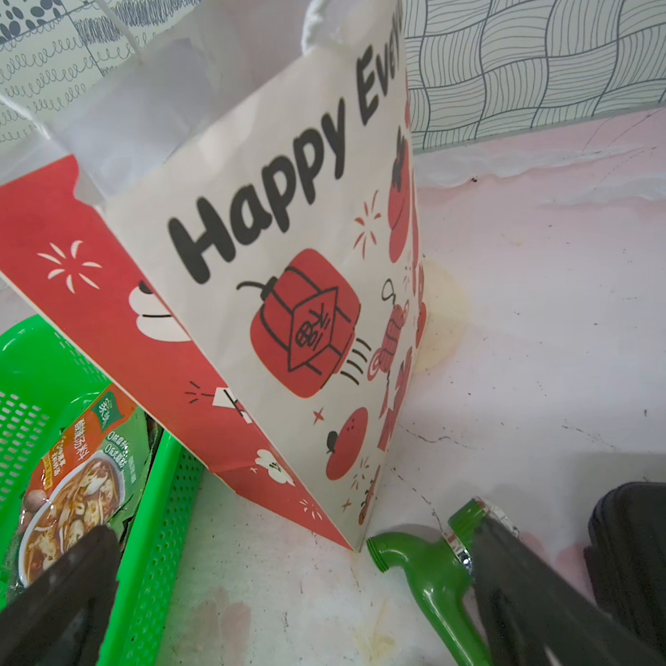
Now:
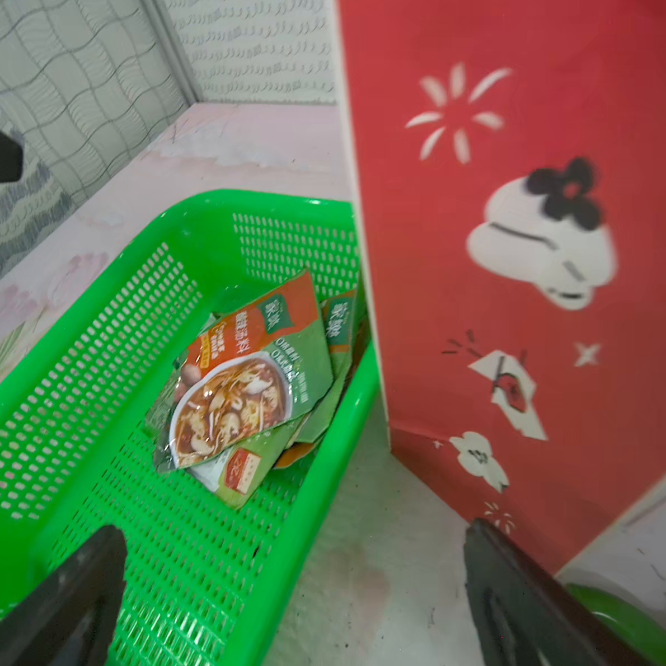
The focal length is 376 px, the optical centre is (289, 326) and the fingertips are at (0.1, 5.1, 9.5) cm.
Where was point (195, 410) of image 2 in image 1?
[44, 533]
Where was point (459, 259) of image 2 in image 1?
[145, 340]
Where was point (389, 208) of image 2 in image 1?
[80, 325]
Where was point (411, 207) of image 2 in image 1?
[92, 321]
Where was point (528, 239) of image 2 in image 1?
[166, 317]
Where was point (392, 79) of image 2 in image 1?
[20, 257]
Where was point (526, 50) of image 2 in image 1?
[79, 229]
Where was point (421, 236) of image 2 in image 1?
[112, 335]
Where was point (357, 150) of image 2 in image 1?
[30, 298]
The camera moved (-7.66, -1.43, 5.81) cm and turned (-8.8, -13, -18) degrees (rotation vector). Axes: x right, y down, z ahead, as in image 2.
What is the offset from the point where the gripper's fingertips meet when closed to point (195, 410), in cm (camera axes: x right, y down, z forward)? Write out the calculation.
Match in image 1: (44, 533)
Lens distortion: small
Without the rotation = (44, 533) rotated by (8.8, 13, 18) degrees = (126, 387)
Parallax in x = 126 - 195 = -69 px
Pixels from centre = 126 - 289 = -163 px
Depth = (focal length · move right - pixels from centre · move ahead) / parallax = (376 · (-7.66) - (-163) · 5.81) / (-69) = (-2880.16 - (-947.03)) / (-69) = -1933.13 / (-69) = 28.0 cm
Right of the camera ≈ -7.0 cm
Down from the camera ≈ 5.9 cm
From the fingertips = (right, down, depth) - fingertips = (-7.0, 5.9, 28.0) - (0.1, 5.1, 9.5) = (-7.1, 0.8, 18.5) cm
Would closing now pinch that exact spot? no
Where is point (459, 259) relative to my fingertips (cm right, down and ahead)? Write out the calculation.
Match in image 1: (145, 340)
Lens distortion: small
Without the rotation = (145, 340) rotated by (8.8, 13, 18) degrees = (245, 253)
Parallax in x = 245 - 459 = -214 px
Pixels from centre = 245 - 289 = -44 px
Depth = (focal length · move right - pixels from centre · move ahead) / parallax = (376 · (-7.66) - (-44) · 5.81) / (-214) = (-2880.16 - (-255.64)) / (-214) = -2624.52 / (-214) = 12.3 cm
Right of the camera ≈ 5.5 cm
Down from the camera ≈ -2.0 cm
From the fingertips = (right, down, depth) - fingertips = (5.5, -2.0, 12.3) - (0.1, 5.1, 9.5) = (5.4, -7.1, 2.8) cm
Would closing now pinch that exact spot? no
